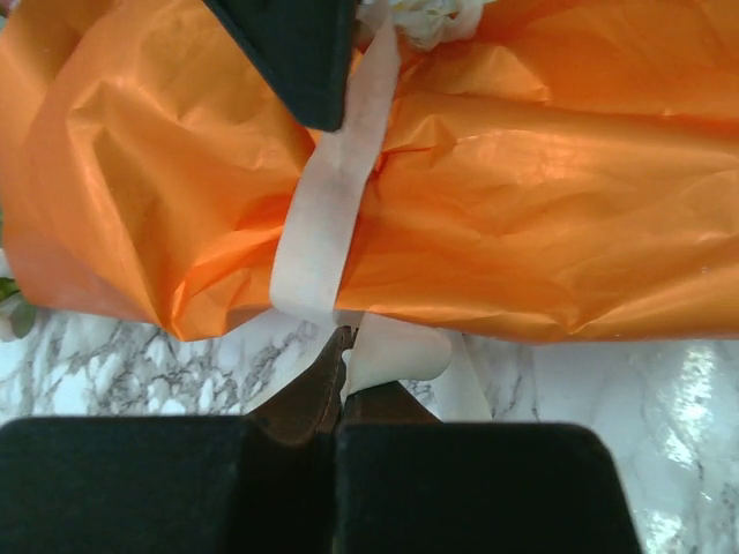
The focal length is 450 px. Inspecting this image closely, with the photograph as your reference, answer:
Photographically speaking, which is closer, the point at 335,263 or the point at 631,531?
the point at 631,531

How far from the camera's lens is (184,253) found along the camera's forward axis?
0.206m

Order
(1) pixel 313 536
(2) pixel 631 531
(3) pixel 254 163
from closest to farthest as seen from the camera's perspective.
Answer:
(2) pixel 631 531 → (1) pixel 313 536 → (3) pixel 254 163

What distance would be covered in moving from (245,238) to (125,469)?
17.5 cm

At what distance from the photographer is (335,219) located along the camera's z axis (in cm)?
16.9

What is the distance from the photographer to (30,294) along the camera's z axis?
10.87 inches

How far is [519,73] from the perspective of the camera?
0.197 m

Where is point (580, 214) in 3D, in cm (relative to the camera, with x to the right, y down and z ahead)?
(7.0, -2.3, 15.3)

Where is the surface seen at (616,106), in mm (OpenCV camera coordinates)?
(97, -70, 178)

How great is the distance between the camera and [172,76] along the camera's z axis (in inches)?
6.98

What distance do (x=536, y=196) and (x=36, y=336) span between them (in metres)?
0.382

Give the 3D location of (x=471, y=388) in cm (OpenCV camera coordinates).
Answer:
(4.9, 5.3, 22.5)

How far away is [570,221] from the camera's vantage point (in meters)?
0.154

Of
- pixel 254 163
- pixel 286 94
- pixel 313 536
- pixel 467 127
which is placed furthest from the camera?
pixel 254 163

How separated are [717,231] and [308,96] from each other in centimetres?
13.0

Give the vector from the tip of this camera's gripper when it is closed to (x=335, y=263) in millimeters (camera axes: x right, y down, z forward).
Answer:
(-7, -26, 15)

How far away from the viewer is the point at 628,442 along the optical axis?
0.201 m

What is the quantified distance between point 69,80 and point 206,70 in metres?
0.057

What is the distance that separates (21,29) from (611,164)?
24.4cm

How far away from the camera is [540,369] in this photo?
216 millimetres

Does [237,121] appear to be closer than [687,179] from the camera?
No

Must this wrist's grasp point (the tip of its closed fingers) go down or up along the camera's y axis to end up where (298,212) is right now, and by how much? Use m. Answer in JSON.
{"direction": "up", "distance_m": 0.045}

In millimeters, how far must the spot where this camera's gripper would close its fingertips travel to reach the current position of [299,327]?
122

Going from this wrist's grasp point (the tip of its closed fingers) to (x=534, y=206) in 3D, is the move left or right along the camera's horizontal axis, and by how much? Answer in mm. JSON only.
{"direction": "right", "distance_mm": 63}

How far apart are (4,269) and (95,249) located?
0.138m

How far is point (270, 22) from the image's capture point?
11.4 cm
